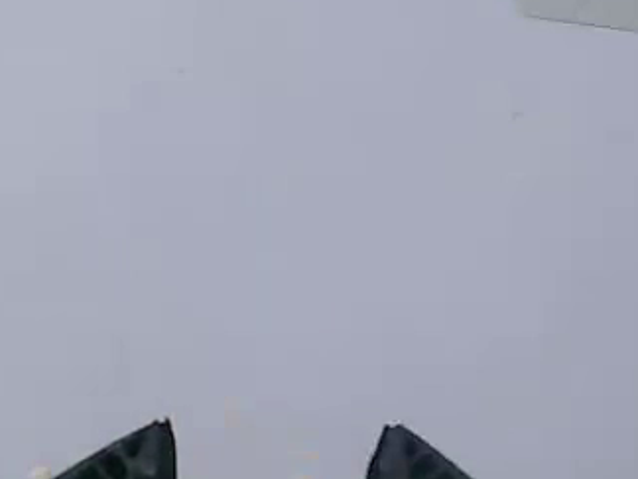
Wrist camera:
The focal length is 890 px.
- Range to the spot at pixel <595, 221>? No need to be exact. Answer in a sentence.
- Seen from the camera, the spot at pixel <595, 221> lies at a depth of 37 cm.
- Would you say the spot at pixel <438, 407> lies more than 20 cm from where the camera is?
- Yes.
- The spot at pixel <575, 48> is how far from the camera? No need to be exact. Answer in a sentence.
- The spot at pixel <575, 48> is at a depth of 36 cm.
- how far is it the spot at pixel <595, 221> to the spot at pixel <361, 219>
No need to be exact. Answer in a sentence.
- The distance of the spot at pixel <595, 221> from the spot at pixel <361, 219> is about 9 cm.
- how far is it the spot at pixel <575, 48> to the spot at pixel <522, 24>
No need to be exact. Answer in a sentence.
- A string stretched from the spot at pixel <575, 48> to the spot at pixel <522, 24> would measure 2 cm.
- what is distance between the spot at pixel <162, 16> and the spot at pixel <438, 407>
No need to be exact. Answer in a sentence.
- distance from the spot at pixel <162, 16> to the spot at pixel <438, 407> is roughly 21 cm
